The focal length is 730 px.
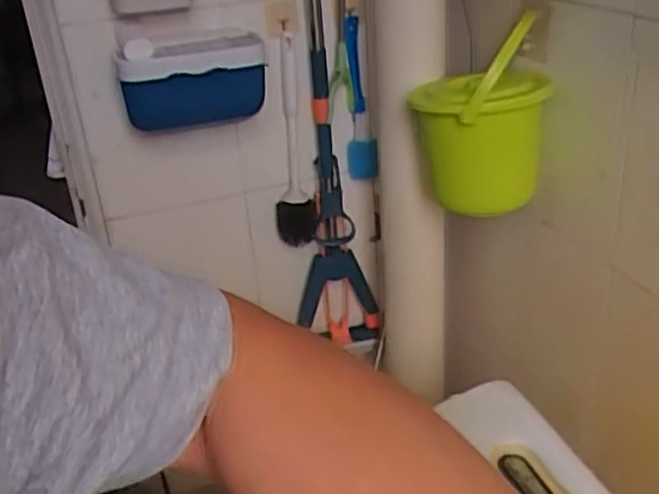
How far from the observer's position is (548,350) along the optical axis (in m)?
1.17

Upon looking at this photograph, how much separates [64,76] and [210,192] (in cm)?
31.1

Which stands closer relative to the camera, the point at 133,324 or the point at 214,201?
the point at 133,324

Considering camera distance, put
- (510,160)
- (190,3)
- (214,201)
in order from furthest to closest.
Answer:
(214,201)
(190,3)
(510,160)

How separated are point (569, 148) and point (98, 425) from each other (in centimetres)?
86.6

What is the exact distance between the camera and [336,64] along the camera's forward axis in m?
1.28

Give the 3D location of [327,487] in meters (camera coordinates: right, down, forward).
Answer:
(-0.001, 0.094, 0.284)

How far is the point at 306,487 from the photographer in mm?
287

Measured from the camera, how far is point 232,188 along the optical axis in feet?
4.31

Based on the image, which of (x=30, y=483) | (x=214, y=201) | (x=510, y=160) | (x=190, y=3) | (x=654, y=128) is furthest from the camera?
(x=214, y=201)

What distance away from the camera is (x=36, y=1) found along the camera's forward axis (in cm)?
116.3

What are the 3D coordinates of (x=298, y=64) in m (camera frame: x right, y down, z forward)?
(-0.054, -0.318, 1.265)

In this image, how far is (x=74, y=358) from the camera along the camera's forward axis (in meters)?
0.28

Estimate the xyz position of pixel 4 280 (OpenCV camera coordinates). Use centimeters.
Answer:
(-12.4, 1.3, 27.4)

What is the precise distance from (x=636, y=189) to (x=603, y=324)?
22.7 cm

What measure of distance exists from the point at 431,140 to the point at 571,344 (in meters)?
0.39

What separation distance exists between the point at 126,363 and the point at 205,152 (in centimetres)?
103.3

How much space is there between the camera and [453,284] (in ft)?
4.22

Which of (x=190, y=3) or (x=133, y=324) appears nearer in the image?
(x=133, y=324)

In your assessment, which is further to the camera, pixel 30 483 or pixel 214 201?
pixel 214 201

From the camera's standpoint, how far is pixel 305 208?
1337mm

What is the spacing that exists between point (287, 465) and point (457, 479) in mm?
69

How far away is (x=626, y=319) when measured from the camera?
1012mm
